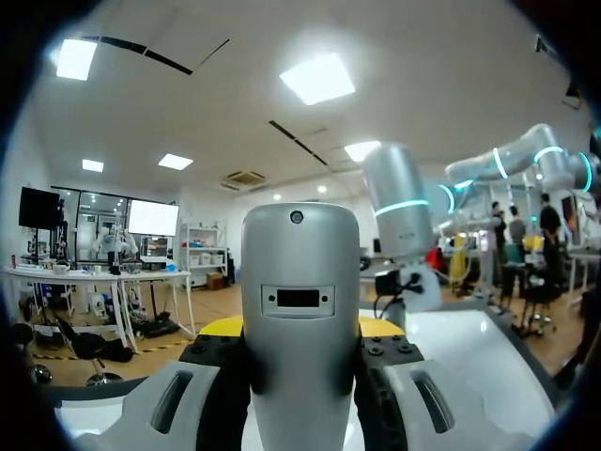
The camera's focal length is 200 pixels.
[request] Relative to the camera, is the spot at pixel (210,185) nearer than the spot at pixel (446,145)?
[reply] no
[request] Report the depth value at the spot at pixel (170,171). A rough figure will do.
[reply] approx. 11 feet
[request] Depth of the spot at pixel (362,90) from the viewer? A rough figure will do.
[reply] approx. 6 feet
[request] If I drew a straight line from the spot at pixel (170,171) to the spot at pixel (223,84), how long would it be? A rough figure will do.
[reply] approx. 9 feet
